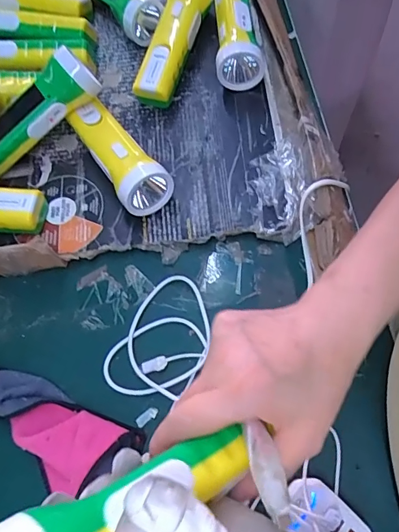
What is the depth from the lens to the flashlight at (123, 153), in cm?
45.0
